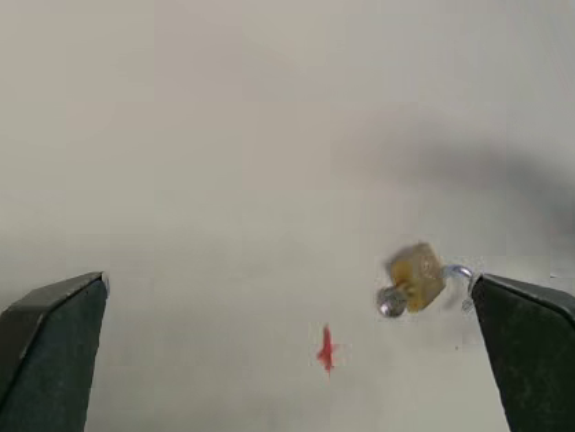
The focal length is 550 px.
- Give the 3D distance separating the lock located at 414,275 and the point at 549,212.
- Around 15.4 cm
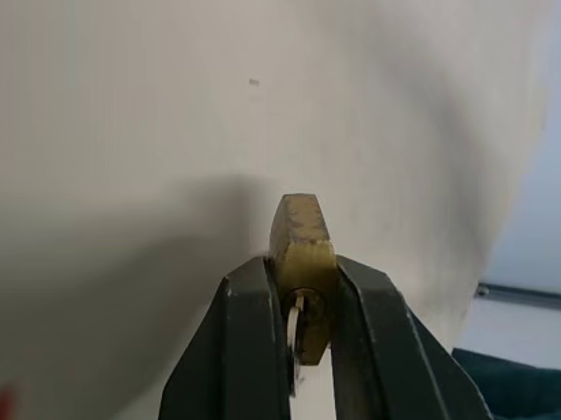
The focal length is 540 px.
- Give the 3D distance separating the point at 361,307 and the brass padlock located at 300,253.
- Around 1.7 cm
